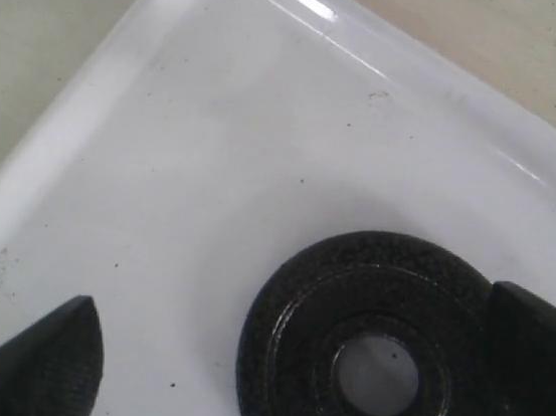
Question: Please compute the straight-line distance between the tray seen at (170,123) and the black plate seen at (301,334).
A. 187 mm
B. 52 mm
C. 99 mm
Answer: C.

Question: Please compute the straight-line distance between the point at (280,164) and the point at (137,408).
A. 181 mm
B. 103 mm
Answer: B.

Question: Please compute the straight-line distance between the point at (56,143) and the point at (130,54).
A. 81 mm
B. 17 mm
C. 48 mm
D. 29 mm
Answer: C.

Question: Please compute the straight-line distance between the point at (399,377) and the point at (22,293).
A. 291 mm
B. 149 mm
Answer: B.

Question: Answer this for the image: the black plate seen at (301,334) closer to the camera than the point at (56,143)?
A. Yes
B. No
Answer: A.

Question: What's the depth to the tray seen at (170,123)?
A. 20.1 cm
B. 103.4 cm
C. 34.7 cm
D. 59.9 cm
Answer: A.

